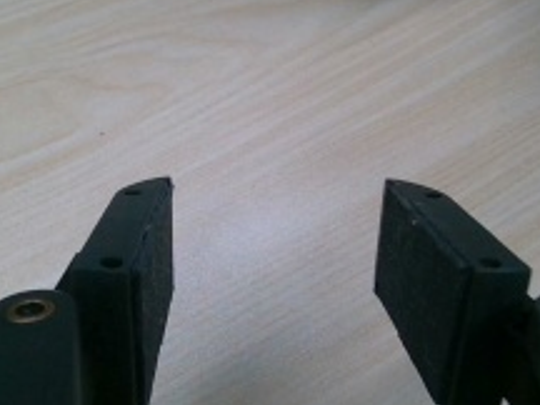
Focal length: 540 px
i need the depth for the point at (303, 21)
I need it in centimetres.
Its depth is about 20.8 cm.
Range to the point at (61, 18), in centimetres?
Maybe 20.1 cm.
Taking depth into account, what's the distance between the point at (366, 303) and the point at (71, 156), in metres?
Roughly 0.099 m in a straight line.
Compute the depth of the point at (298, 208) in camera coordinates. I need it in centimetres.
Approximately 16.1 cm.
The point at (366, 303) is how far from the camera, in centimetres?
Maybe 14.5 cm.
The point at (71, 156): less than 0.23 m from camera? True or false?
True
